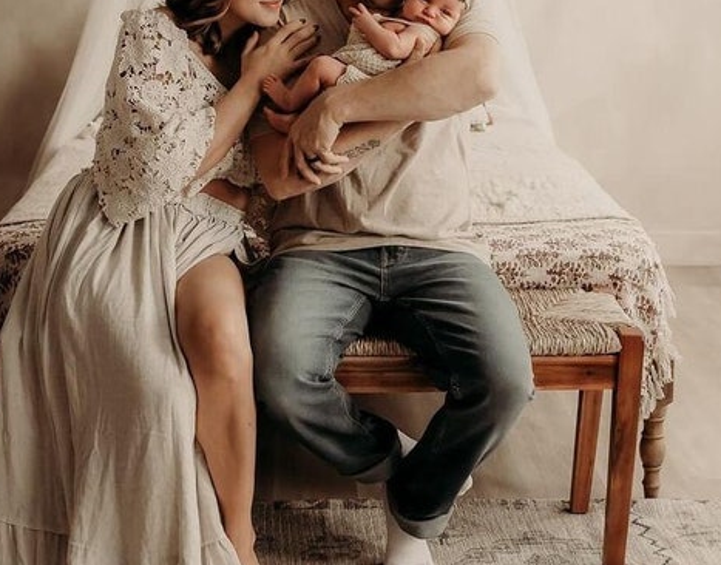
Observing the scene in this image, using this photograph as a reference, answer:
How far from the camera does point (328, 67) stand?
2235mm

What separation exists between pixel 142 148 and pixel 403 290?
51 centimetres

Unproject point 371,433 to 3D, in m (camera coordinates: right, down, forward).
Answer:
(0.02, 0.26, 2.34)

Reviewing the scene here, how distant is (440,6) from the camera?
227cm

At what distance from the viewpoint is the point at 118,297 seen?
219 centimetres

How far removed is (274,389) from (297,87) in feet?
1.68

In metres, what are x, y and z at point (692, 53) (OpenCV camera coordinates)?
(0.98, -0.68, 3.93)

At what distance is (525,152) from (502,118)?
0.79 ft

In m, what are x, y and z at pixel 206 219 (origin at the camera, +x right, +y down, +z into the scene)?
(-0.27, -0.11, 2.35)

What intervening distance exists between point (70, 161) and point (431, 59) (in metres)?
1.21

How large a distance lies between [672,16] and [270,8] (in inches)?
78.0

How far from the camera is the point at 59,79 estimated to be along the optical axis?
12.7 feet

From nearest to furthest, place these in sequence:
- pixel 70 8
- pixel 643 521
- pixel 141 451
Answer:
pixel 141 451 → pixel 643 521 → pixel 70 8

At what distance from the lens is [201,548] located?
2177mm

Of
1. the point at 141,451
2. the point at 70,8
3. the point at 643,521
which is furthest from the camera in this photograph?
the point at 70,8

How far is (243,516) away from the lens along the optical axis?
2.22 meters

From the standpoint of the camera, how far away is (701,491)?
2.76 metres

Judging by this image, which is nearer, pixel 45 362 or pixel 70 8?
pixel 45 362

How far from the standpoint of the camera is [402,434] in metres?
2.48

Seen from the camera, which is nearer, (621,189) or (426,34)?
(426,34)

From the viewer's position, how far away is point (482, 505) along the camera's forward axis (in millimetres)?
2674

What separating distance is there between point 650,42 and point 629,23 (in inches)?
3.4

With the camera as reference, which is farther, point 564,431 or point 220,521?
point 564,431
